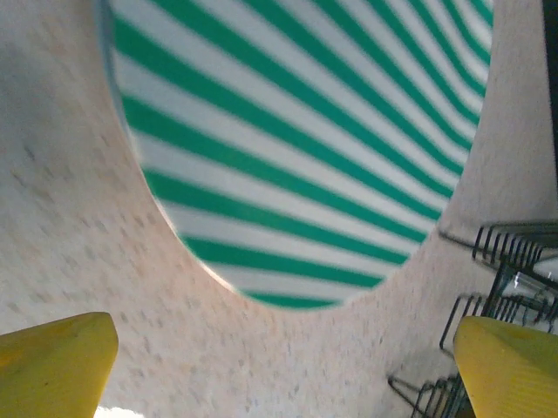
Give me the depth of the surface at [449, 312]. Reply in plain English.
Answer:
The surface at [449, 312] appears at a camera distance of 37.1 centimeters.
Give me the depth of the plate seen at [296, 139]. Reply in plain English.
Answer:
The plate seen at [296, 139] appears at a camera distance of 15.8 centimeters.
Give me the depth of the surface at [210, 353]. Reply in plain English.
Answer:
The surface at [210, 353] appears at a camera distance of 18.1 centimeters.
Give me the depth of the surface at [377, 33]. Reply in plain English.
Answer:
The surface at [377, 33] appears at a camera distance of 17.1 centimeters.
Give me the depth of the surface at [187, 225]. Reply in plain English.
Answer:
The surface at [187, 225] appears at a camera distance of 12.8 centimeters.
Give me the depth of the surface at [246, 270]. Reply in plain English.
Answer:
The surface at [246, 270] appears at a camera distance of 15.4 centimeters.
